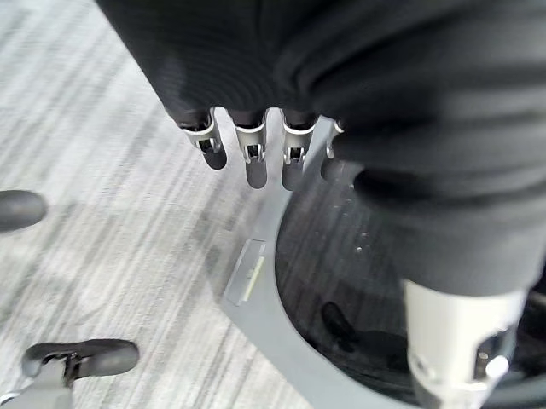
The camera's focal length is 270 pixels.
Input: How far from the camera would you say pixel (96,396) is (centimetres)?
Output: Estimated at 50.6 cm.
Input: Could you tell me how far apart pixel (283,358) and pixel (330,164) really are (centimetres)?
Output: Somewhere around 30.6 cm.
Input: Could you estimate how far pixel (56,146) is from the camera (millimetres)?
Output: Depth: 488 mm.
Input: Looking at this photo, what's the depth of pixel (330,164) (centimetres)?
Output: Its depth is about 14.0 cm.
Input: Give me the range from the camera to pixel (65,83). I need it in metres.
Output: Approximately 0.491 m.
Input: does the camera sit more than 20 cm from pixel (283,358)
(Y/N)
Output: Y.
